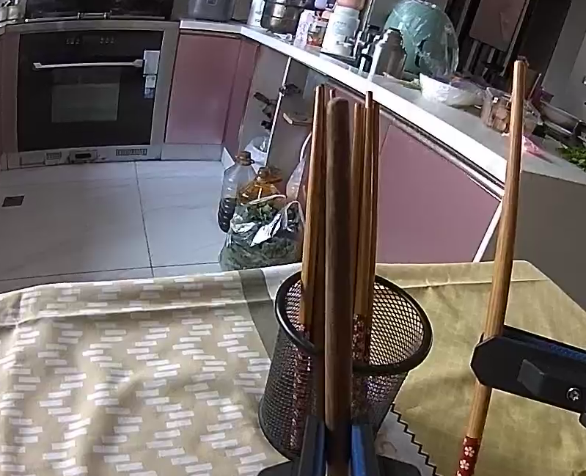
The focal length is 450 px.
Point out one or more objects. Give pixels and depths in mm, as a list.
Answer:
- beige brick-patterned tablecloth (72, 411): 256 mm
- dark brown wooden chopstick (337, 294): 104 mm

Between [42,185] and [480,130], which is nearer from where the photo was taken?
[480,130]

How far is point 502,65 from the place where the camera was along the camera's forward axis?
3.50 m

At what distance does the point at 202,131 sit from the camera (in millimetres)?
2503

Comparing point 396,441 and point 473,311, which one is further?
point 473,311

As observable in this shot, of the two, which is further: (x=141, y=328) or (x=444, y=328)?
(x=444, y=328)

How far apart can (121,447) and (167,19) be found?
2.37 meters

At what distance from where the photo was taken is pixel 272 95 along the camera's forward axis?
1949mm

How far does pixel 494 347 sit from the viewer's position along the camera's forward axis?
0.15 m

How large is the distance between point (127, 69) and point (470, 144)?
190.8 cm

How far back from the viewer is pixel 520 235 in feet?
2.68

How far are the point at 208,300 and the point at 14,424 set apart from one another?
0.623ft

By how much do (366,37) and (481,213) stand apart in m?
1.15

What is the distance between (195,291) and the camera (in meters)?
0.38

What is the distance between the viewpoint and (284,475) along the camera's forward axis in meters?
0.09

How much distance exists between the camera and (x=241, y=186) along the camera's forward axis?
1.82 m

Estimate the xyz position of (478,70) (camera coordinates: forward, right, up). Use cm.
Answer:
(345.5, 152.5, 148.5)

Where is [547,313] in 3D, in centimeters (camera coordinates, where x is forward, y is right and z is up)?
(47.5, 30.4, -8.2)
